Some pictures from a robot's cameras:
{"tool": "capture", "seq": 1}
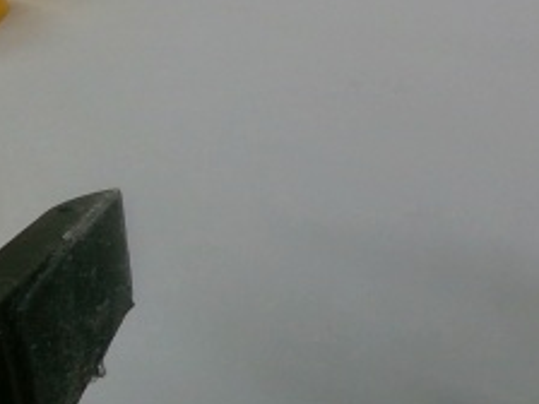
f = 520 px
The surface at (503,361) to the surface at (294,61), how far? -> 6.4 in
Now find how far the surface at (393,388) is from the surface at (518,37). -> 7.2 in
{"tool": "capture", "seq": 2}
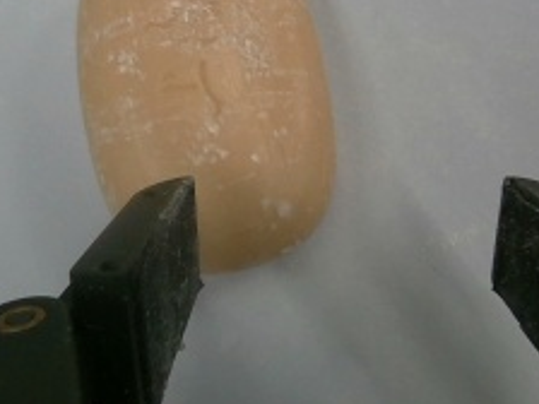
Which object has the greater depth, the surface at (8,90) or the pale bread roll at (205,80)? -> The surface at (8,90)
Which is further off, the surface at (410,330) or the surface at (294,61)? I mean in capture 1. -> The surface at (294,61)
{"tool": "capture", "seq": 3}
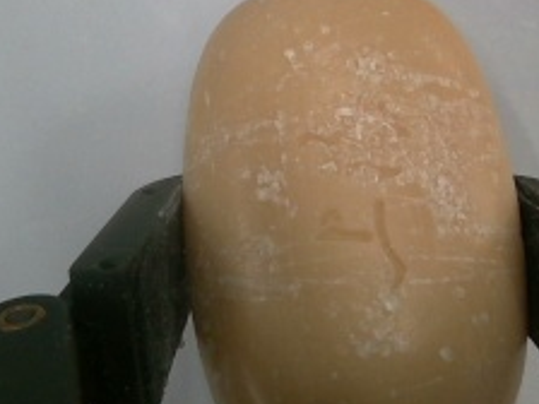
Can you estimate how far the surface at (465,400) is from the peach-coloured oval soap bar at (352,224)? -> 1.1 in
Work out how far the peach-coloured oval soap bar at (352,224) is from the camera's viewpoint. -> 2.7 in
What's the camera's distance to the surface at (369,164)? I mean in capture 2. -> 5.2 in
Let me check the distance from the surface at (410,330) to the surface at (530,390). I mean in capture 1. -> 1.2 in
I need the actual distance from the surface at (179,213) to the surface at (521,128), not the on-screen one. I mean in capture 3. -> 3.4 in
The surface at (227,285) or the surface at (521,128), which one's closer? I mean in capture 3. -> The surface at (227,285)
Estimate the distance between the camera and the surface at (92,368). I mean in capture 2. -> 2.7 in
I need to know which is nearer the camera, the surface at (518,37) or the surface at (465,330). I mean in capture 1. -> The surface at (465,330)
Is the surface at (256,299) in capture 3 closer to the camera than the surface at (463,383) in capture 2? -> Yep
